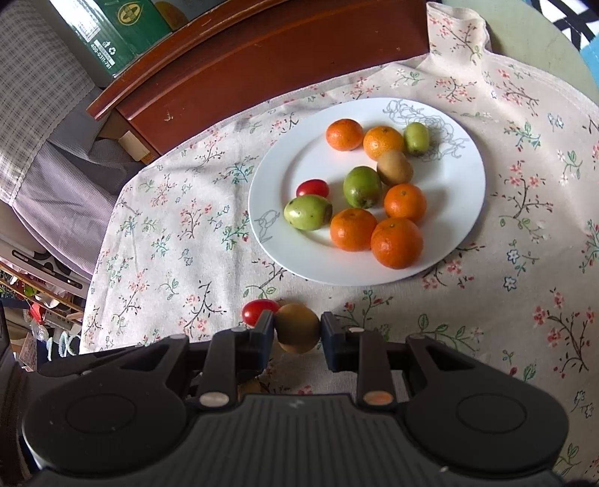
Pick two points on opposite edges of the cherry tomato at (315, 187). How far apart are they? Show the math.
True span ≈ 2.5 cm
Opposite edges: (297, 187), (329, 188)
Span in pixels = √((329 − 297)² + (188 − 187)²) = 32 px
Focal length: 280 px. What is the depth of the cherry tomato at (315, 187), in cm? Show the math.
Distance = focal length × true span ÷ span in pixels = 280 × 2.5 ÷ 32 = 21.9 cm
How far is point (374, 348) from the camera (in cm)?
8.3
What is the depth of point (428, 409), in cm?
5.0
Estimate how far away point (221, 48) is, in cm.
25.3
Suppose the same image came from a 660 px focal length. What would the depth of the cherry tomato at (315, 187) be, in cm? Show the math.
Distance = focal length × true span ÷ span in pixels = 660 × 2.5 ÷ 32 = 51.6 cm
